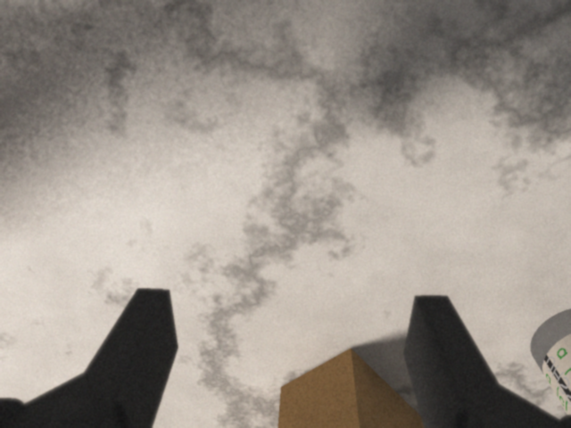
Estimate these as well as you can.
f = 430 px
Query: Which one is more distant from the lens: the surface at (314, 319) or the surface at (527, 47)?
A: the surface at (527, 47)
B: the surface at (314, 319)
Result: B
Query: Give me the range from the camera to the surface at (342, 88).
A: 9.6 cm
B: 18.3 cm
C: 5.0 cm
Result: B
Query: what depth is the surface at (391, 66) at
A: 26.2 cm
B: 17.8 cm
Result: B
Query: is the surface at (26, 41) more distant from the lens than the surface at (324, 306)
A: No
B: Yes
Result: A
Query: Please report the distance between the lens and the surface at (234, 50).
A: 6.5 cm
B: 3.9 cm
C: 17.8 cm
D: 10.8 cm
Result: C
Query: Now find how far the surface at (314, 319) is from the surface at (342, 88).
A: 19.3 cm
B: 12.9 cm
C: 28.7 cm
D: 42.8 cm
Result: B
